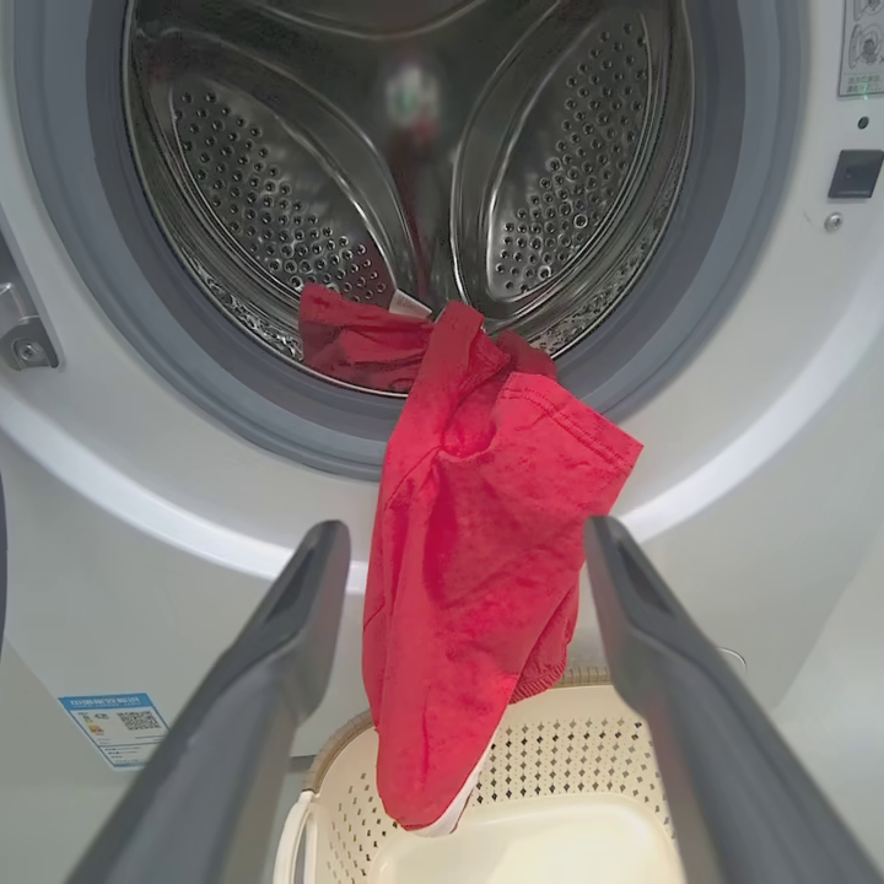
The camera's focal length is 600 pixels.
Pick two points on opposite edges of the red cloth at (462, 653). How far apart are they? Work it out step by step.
True size ≈ 28.3 cm
Opposite edges: (419, 827), (538, 351)
Size in the image = √((538 − 419)² + (827 − 351)²) = 491 px
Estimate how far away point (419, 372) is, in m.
0.350
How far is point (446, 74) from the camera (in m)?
0.508
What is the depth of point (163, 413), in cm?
30.7
